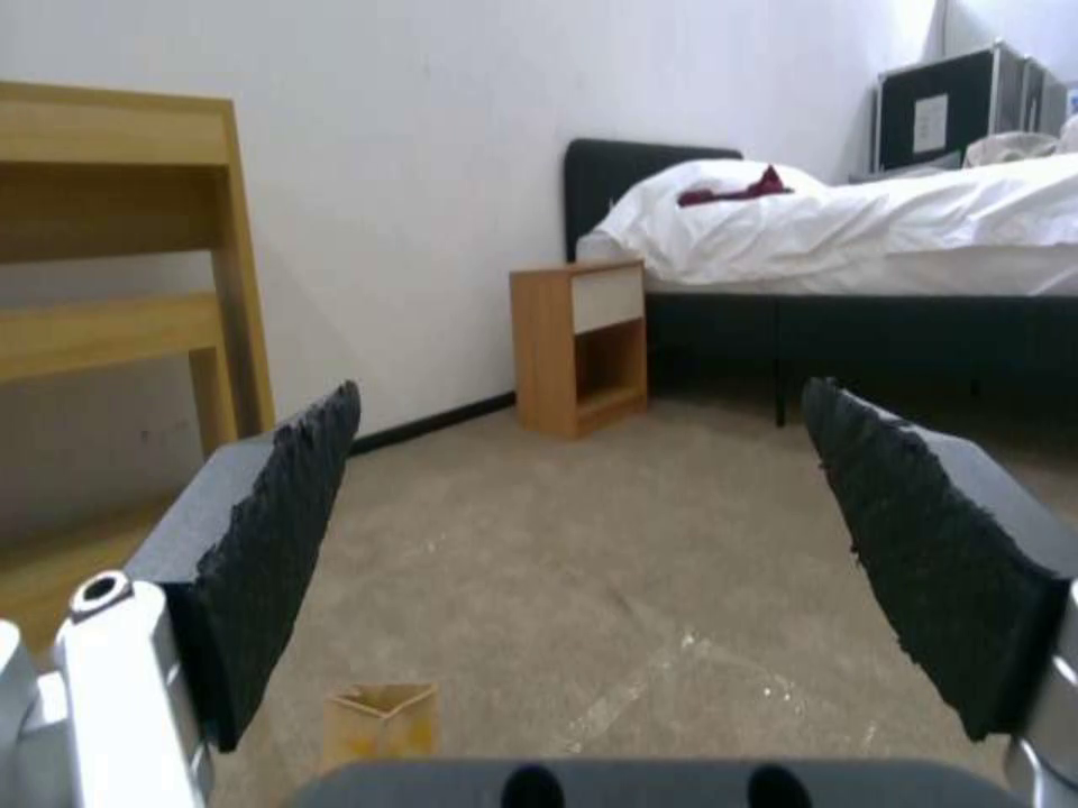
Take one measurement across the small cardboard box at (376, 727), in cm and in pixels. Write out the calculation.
Real size ≈ 14.8 cm
Endpoints: (323, 729), (439, 725)
Apparent size = √((439 − 323)² + (729 − 725)²) = 116 px
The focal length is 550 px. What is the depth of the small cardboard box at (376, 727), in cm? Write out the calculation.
Depth = focal length × real size / apparent size = 550 × 14.8 / 116 = 70.2 cm
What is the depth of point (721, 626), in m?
0.94
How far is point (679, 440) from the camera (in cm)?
179.1
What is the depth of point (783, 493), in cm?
136.6
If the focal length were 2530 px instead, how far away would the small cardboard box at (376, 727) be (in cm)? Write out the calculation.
Depth = focal length × real size / apparent size = 2530 × 14.8 / 116 = 322.8 cm
